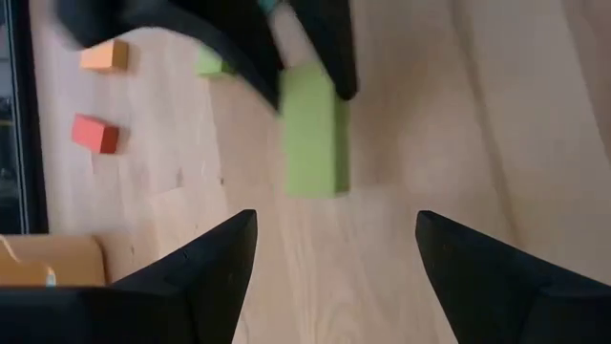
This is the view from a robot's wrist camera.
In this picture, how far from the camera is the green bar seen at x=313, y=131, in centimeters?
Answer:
It's about 15.2 centimeters away.
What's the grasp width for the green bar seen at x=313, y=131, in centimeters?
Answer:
Looks like 3.4 centimeters.
